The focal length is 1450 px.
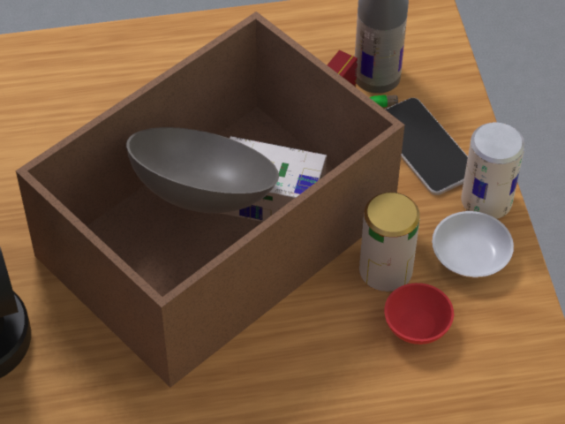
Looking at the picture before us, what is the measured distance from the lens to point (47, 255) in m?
1.77

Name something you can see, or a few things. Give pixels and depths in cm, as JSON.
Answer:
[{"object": "can", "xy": [493, 169], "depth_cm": 176.3}]

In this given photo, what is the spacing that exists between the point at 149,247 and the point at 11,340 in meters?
0.22

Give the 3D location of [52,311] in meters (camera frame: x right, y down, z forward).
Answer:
(-0.280, 0.121, 1.762)

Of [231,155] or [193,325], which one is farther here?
[231,155]

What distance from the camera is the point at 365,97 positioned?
1.75 m

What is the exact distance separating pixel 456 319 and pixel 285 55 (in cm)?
39.4

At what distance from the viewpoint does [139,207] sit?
6.087ft

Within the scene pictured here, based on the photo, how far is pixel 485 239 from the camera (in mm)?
1825

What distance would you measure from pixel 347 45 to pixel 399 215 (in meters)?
0.41

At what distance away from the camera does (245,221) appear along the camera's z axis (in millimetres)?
1842

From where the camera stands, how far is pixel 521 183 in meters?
2.83

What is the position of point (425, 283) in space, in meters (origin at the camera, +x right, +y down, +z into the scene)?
(0.176, 0.088, 1.790)

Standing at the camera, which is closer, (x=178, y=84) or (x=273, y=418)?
(x=273, y=418)

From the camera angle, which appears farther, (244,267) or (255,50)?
(255,50)

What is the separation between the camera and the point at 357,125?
178.8cm

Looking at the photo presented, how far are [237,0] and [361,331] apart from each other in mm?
1521

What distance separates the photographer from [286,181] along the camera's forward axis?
1799mm
